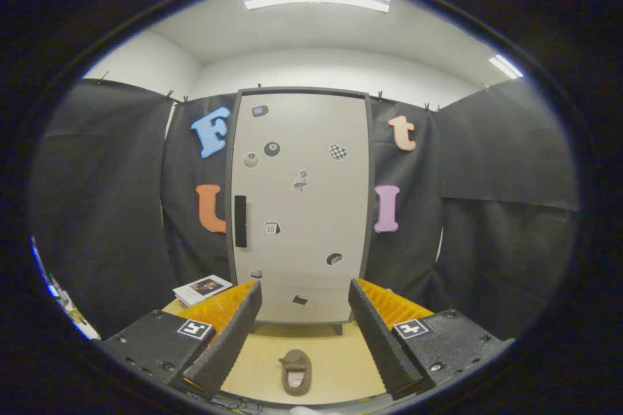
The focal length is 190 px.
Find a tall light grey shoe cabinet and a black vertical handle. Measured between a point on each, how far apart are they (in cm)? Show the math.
Tall light grey shoe cabinet: at (301, 202), depth ≈ 44.2 cm
Black vertical handle: at (240, 221), depth ≈ 44.2 cm
Offset across the image ≈ 15.9 cm
Depth offset = 44.2 − 44.2 = 0.0 cm
Straight-line distance = √(offset across the image² + depth offset²) = √(15.9² + 0.0²) = 15.9 cm
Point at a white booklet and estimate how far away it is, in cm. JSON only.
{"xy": [202, 289], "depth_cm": 66.3}
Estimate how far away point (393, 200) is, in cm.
97.6
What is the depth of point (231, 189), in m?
0.437
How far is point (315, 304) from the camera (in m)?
0.473
